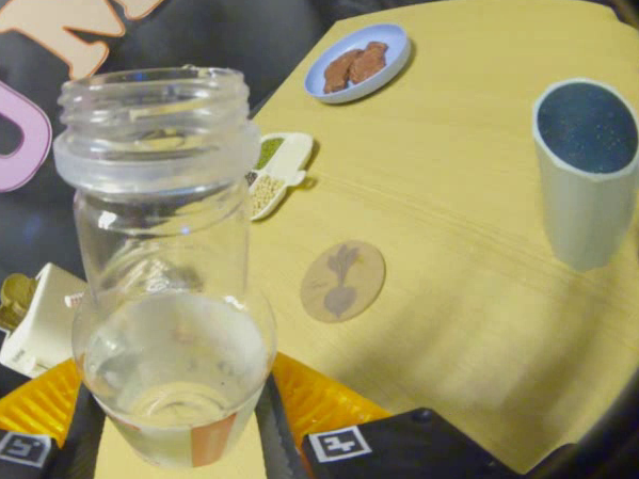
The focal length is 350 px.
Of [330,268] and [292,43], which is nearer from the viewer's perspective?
[330,268]

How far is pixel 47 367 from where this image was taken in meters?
0.314

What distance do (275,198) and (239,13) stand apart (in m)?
0.564

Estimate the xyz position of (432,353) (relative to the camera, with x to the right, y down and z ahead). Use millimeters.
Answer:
(86, 89, 227)

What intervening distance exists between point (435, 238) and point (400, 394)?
0.458 ft

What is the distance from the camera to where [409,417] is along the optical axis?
0.089 m

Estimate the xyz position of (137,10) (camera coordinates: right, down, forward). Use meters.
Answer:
(-0.321, -0.548, 0.499)

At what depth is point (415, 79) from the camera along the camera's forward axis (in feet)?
1.397

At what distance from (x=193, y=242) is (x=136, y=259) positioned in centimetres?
1.5

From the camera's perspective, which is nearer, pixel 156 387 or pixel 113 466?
pixel 156 387

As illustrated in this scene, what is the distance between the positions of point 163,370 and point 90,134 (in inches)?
2.88

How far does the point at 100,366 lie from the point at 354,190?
12.56 inches

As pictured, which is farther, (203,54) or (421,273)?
(203,54)

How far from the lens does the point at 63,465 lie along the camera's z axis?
2.08 inches

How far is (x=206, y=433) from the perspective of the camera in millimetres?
96

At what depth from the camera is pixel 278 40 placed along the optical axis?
0.687 meters

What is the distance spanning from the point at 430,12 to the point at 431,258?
0.574 meters

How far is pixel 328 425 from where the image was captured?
0.095 metres

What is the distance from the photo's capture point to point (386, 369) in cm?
23.5

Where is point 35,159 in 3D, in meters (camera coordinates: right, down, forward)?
(-0.551, -0.184, 0.509)

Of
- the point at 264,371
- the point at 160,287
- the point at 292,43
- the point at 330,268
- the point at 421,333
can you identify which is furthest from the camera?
the point at 292,43

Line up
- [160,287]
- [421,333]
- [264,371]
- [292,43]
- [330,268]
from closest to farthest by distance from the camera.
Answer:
[160,287] → [264,371] → [421,333] → [330,268] → [292,43]

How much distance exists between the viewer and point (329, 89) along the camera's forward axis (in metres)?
0.497
